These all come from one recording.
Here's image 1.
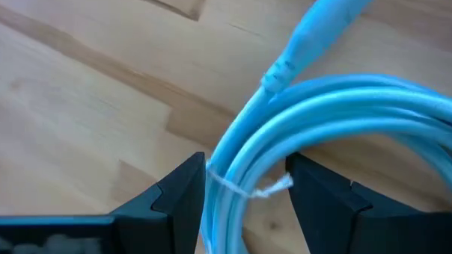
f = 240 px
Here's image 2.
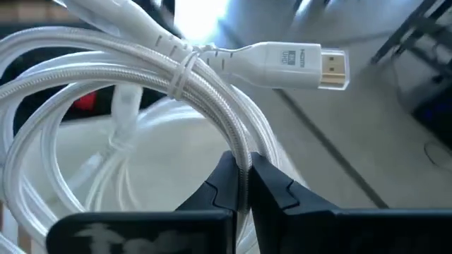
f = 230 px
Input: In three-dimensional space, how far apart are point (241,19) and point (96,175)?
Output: 92.5 inches.
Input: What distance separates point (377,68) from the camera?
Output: 93.9 inches.
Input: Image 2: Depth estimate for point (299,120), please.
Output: 63.7 inches.
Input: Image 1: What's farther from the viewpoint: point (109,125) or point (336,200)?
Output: Point (109,125).
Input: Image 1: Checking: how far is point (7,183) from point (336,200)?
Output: 9.1 inches.
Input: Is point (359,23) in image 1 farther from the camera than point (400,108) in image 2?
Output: No.
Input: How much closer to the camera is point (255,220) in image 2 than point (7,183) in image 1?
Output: 3.8 inches.
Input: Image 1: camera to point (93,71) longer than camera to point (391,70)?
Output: Yes.
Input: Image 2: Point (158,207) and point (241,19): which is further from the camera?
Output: Point (241,19).
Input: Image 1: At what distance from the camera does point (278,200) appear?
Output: 4.7 inches.
